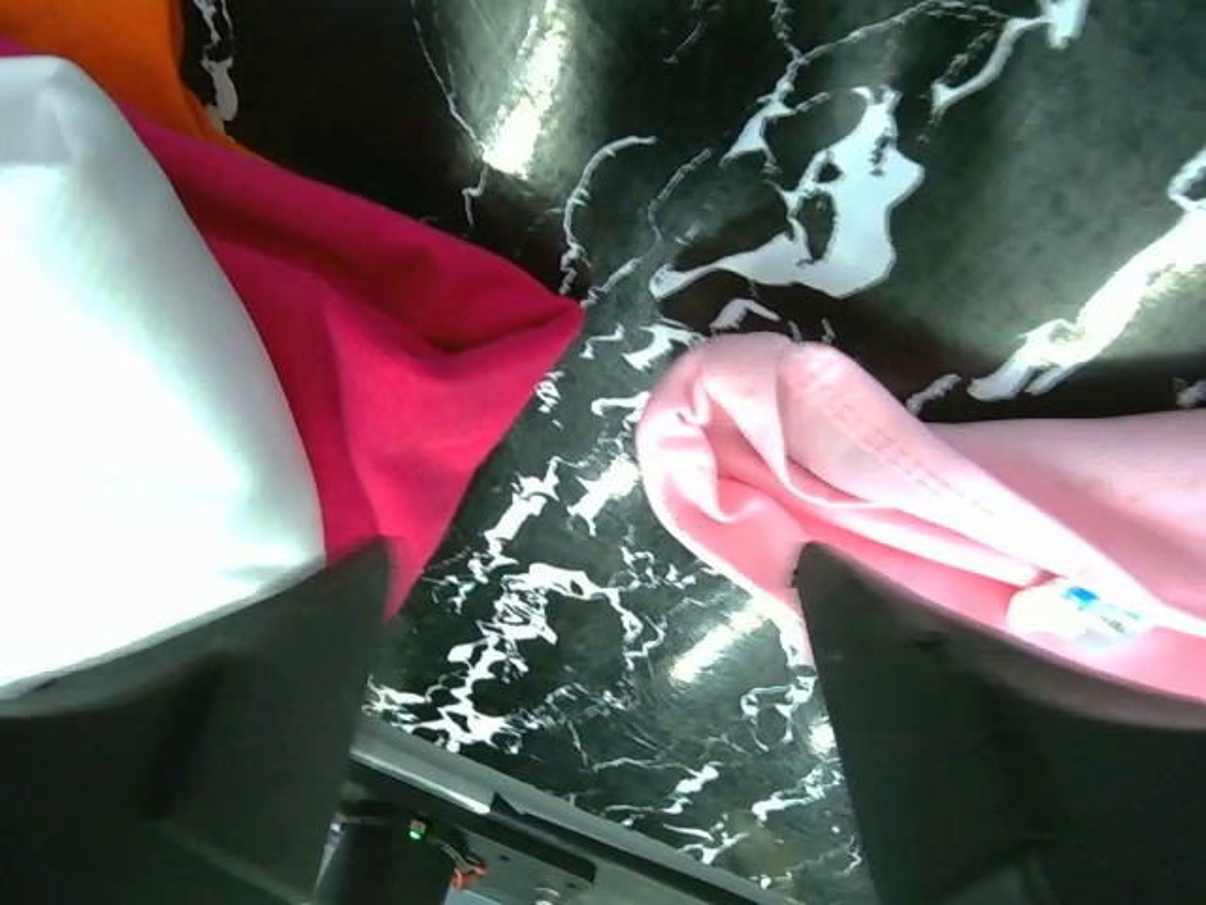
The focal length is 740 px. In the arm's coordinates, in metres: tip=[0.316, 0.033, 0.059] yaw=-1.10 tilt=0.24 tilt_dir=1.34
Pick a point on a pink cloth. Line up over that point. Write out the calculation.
Pink cloth: pixel (773, 447)
Going straight down, the gripper lands at: (634, 414)
Error right in the image ≈ 0.032 m
Error up in the image ≈ 0.023 m, ignoring height (the point only appears below the landing spot because of the viewpoint)
Image right, in the arm's axes = (cos(yaw), sin(yaw)) = (cos(-1.10), sin(-1.10)) = (0.454, -0.891)
Image up, in the arm's axes = (-sin(yaw), cos(yaw)) = (0.891, 0.454)
Move = error right * image right + error up * image up = 0.032 * (0.454, -0.891) + 0.023 * (0.891, 0.454) = (0.035, -0.018) m
Target = tip + move = (0.316, 0.033) + (0.035, -0.018) = (0.351, 0.015) m
Length of the move = sqrt(0.035^2 + (-0.018)^2) = 0.039 m
Lined up to begin with (within 0.02 m)? 0.039 >= 0.02, so no
